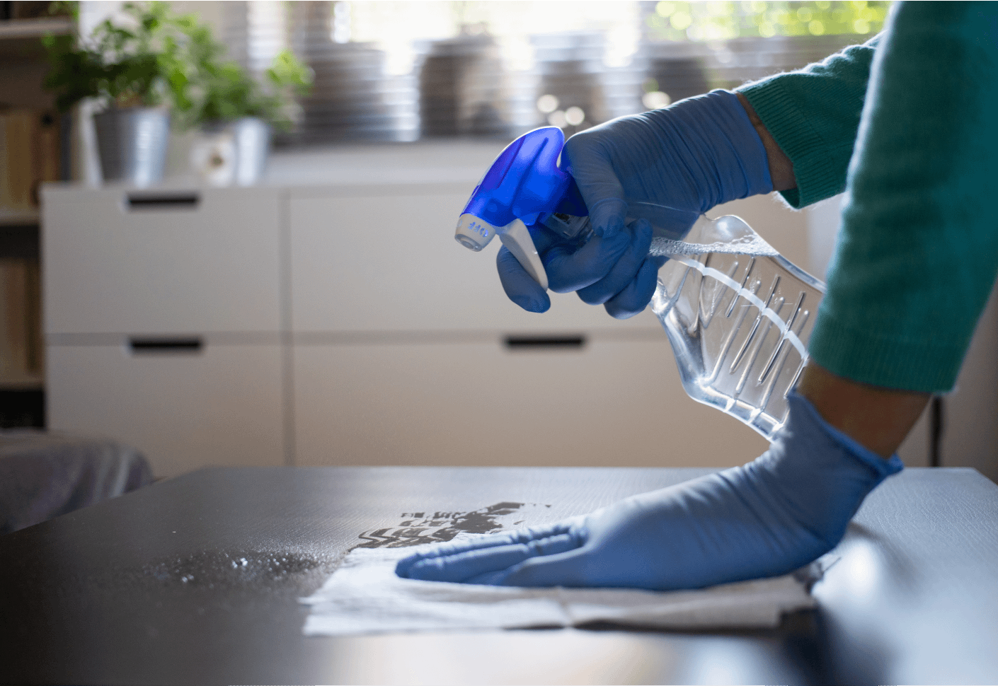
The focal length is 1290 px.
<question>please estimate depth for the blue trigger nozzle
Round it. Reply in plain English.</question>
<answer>Measured from the camera, the blue trigger nozzle is 27 in away.</answer>
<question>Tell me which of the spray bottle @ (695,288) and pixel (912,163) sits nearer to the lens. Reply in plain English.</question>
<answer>When the spray bottle @ (695,288) and pixel (912,163) are compared by distance to the camera, the closer is pixel (912,163).</answer>
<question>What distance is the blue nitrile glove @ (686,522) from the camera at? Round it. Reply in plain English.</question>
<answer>Seen from the camera, the blue nitrile glove @ (686,522) lies at a depth of 22 in.</answer>
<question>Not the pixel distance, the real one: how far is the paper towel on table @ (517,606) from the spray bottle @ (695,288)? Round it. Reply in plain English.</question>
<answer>The vector from the paper towel on table @ (517,606) to the spray bottle @ (695,288) has a length of 11 in.</answer>
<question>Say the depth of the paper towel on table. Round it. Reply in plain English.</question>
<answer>The paper towel on table has a depth from the camera of 21 in.</answer>
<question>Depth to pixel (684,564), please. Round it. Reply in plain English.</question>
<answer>Looking through the camera, pixel (684,564) is about 22 in away.</answer>
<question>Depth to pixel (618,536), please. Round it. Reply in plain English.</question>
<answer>The distance between the lens and pixel (618,536) is 22 in.</answer>
